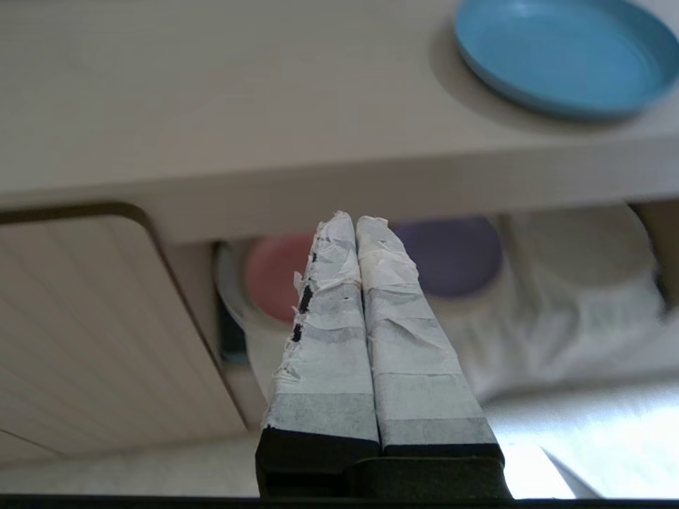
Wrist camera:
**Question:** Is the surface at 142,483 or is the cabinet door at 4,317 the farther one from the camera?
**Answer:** The surface at 142,483

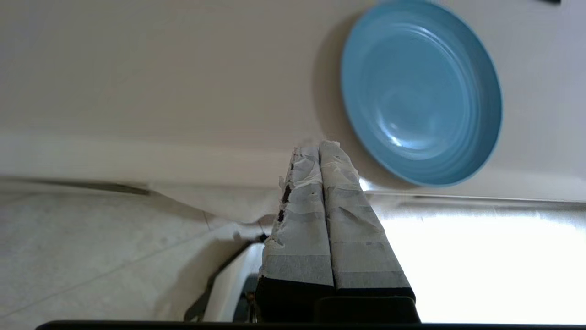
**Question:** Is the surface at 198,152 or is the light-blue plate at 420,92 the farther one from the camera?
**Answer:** The light-blue plate at 420,92

